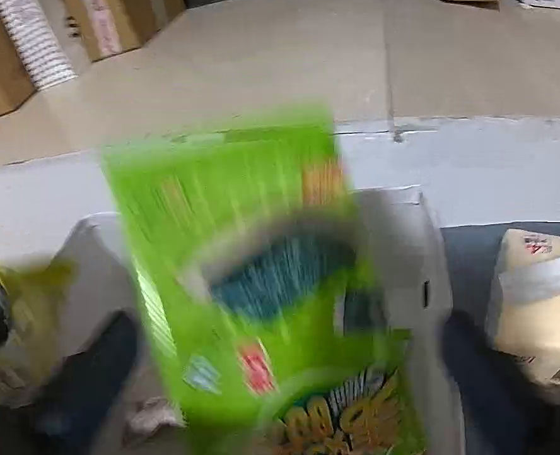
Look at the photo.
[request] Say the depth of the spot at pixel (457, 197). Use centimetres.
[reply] 32.1
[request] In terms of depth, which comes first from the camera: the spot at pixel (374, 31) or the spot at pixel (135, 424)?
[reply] spot at pixel (135, 424)
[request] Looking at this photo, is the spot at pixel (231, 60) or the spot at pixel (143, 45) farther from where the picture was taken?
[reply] spot at pixel (143, 45)
